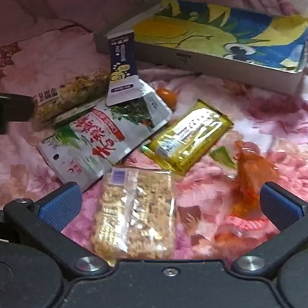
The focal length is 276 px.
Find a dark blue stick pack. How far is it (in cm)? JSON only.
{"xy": [122, 65], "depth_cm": 37.1}
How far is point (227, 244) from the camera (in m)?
0.236
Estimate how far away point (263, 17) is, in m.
0.548
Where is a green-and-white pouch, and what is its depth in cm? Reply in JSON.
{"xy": [101, 139], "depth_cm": 30.3}
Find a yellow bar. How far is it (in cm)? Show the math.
Position in the image: (190, 135)
Edges: (173, 123), (203, 155)
Size in the image = sqrt((203 - 173)**2 + (155 - 123)**2) = 44 px
True size ~ 5.5 cm
Distance = focal length * true size / size in the image = 276 * 5.5 / 44 = 34.5 cm
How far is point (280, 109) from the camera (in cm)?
37.7
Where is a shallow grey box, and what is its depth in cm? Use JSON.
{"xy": [227, 71], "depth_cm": 38.6}
